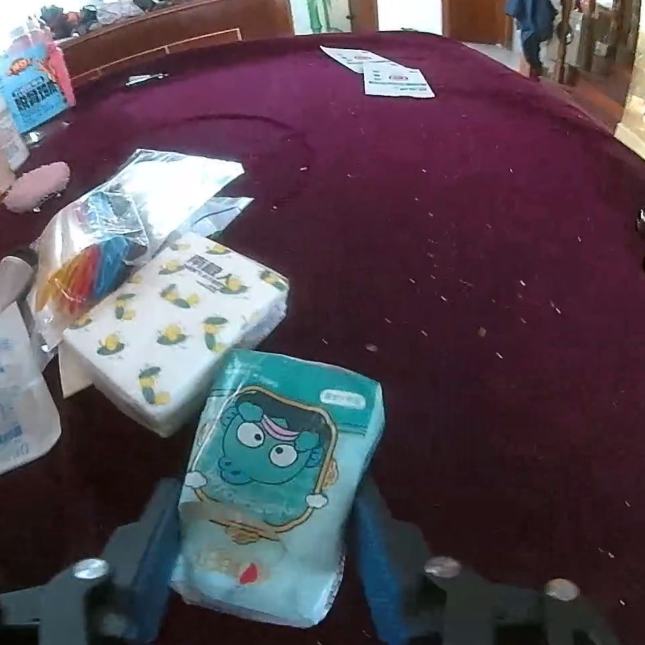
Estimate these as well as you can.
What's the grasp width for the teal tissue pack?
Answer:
approximately 4.5 cm
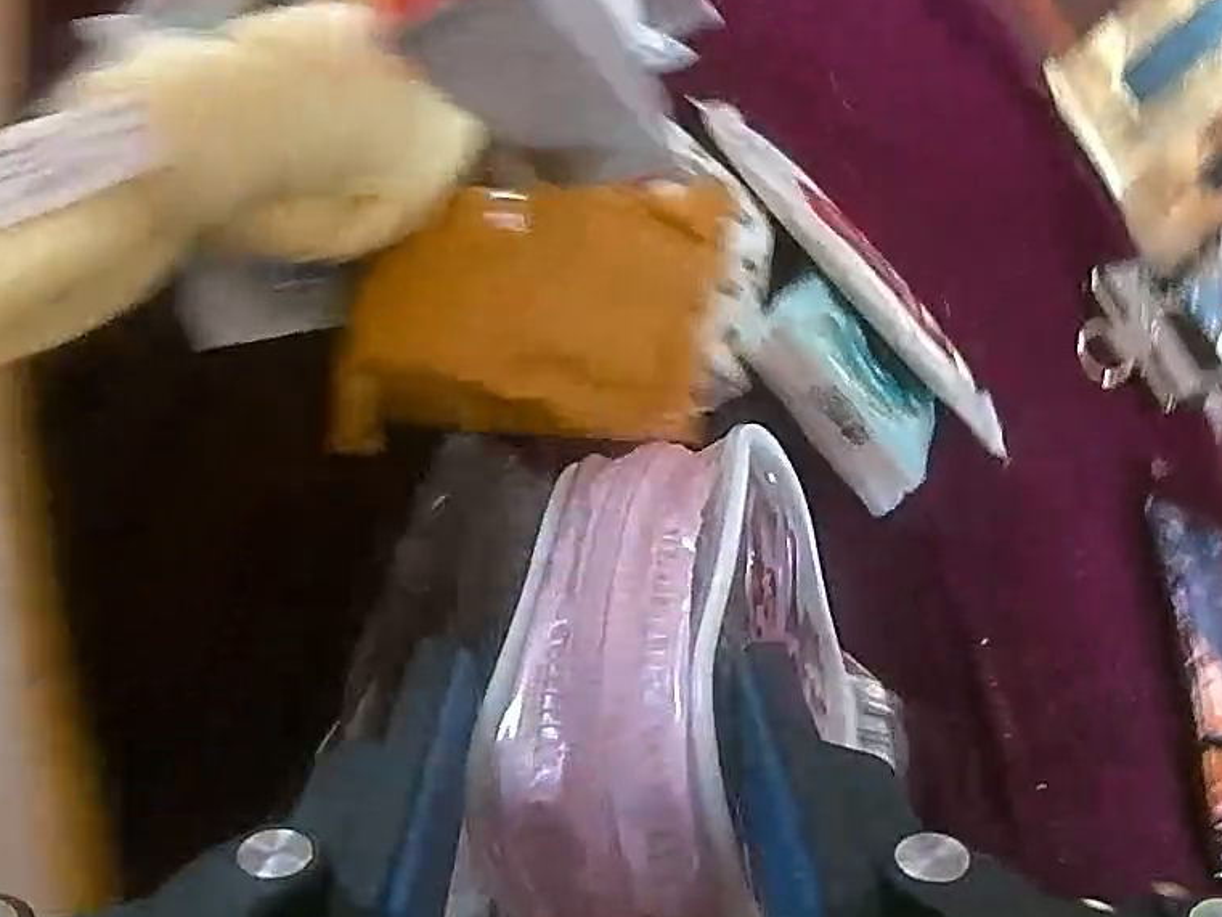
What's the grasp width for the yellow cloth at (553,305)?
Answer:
approximately 4.7 cm
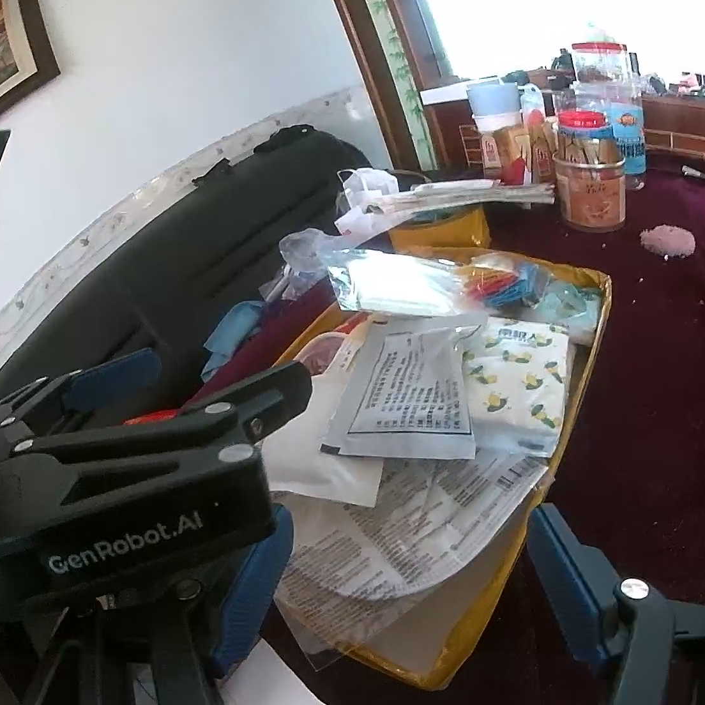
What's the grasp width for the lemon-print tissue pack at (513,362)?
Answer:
approximately 4.7 cm
